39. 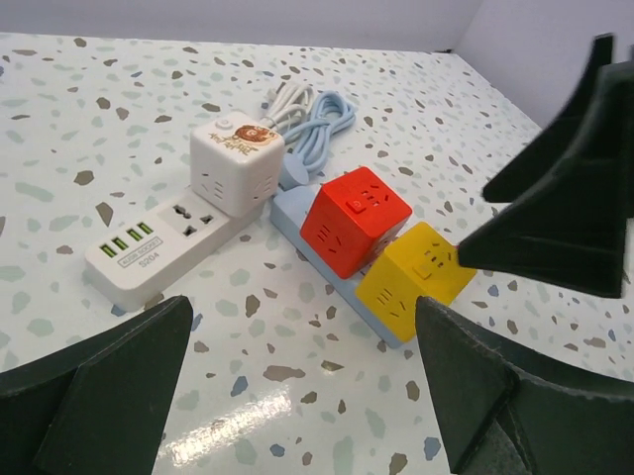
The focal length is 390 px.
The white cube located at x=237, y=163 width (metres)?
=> 0.080m
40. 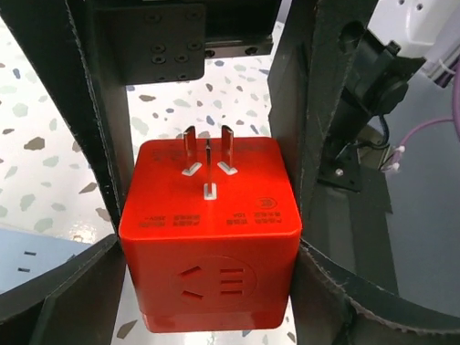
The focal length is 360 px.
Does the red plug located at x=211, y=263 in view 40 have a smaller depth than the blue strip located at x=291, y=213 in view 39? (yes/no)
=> yes
